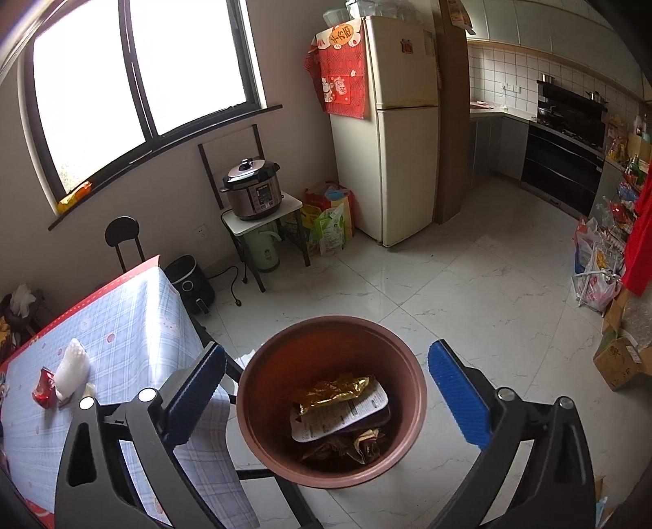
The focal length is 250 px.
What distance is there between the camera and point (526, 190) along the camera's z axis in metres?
1.99

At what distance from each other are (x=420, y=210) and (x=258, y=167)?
3.408ft

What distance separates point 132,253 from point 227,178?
770mm

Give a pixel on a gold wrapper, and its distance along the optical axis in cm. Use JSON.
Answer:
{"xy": [339, 389], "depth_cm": 40.8}

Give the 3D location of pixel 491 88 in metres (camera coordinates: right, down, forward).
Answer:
(2.092, -2.287, 1.973)

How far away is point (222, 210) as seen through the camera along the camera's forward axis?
1.43 metres

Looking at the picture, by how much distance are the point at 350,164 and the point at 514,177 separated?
209.9cm

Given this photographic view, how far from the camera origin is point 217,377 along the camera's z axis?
0.10 m

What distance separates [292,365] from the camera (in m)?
0.40

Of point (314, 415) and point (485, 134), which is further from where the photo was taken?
point (485, 134)

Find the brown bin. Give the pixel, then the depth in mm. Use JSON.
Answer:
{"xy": [280, 456], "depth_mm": 275}

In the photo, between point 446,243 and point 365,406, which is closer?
point 365,406

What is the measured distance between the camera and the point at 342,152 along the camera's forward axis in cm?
142.2

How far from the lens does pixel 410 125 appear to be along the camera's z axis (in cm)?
109.9

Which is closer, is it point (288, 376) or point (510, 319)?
point (288, 376)

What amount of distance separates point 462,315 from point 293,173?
4.397ft

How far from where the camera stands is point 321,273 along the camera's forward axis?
4.897 feet

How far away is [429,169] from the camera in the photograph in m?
1.37

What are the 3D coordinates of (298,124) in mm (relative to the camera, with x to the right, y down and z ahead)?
(-162, -931, 1393)
